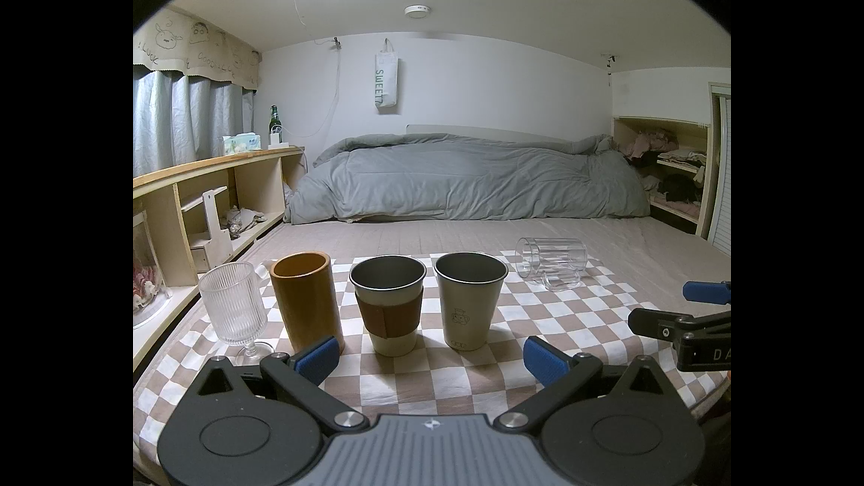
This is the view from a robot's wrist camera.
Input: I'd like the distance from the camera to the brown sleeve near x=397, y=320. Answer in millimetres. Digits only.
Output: 295
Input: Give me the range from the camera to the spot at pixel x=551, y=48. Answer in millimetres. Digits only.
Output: 1144
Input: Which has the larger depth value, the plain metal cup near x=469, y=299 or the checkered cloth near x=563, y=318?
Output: checkered cloth
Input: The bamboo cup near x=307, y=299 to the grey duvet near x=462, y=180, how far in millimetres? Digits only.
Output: 1017
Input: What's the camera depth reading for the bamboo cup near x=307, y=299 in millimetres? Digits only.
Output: 271
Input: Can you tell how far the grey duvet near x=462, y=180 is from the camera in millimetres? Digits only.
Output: 1155
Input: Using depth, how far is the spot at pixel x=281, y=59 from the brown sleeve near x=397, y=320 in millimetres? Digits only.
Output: 1658
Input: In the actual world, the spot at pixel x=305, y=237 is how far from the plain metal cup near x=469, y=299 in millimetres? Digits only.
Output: 779
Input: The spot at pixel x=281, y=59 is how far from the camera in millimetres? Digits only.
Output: 1049
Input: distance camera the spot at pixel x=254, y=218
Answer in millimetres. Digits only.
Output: 915
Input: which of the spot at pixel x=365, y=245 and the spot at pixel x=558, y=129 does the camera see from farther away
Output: spot at pixel x=558, y=129
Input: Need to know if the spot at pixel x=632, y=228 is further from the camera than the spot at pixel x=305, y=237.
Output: Yes
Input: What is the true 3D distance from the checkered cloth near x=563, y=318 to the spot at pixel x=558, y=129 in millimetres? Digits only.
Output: 1527
